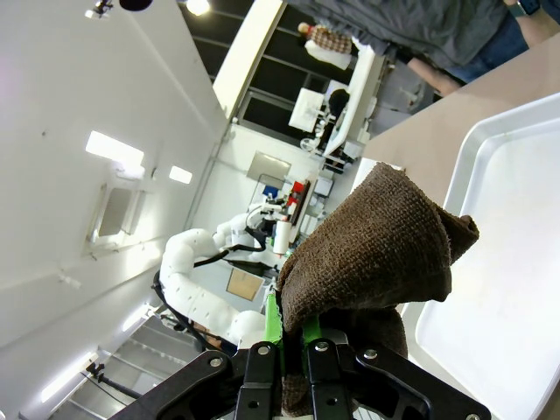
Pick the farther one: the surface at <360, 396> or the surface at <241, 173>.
That would be the surface at <241, 173>.
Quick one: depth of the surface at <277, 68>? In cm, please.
Close to 591 cm.
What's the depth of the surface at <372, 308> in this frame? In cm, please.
I'd estimate 12 cm.
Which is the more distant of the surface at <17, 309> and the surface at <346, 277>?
the surface at <17, 309>
